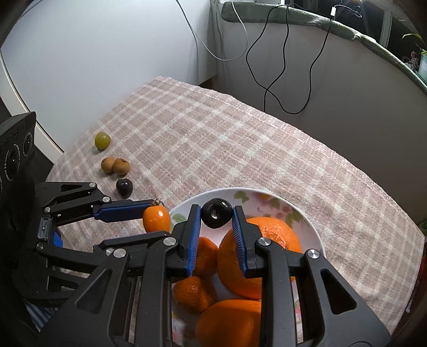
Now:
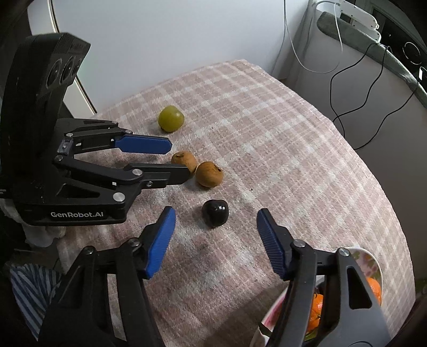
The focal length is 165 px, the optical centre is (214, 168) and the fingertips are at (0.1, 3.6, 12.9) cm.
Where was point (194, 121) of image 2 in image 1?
[118, 137]
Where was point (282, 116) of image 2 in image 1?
[178, 110]
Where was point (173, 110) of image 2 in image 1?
[101, 134]
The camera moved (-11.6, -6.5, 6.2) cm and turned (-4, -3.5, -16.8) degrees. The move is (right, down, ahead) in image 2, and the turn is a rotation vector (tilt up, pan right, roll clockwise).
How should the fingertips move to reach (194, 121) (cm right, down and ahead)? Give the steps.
Match in image 1: (118, 137)
Lens distortion: too large to triangulate
Estimated depth ≈ 21.7 cm
Right of the camera ≈ -2.6 cm
Down from the camera ≈ -6.5 cm
Offset = (right, down, depth) − fingertips = (-2.6, -6.5, 21.7) − (0.1, 3.6, 12.9) = (-2.7, -10.1, 8.8) cm
Would closing now pinch that exact spot? no
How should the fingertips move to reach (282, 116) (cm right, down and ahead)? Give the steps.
Match in image 1: (178, 110)
Lens distortion: too large to triangulate
Estimated depth ≈ 22.8 cm
Right of the camera ≈ 10.4 cm
Down from the camera ≈ -7.9 cm
Offset = (right, down, depth) − fingertips = (10.4, -7.9, 22.8) − (0.1, 3.6, 12.9) = (10.3, -11.5, 9.9) cm
Would closing now pinch that exact spot? no
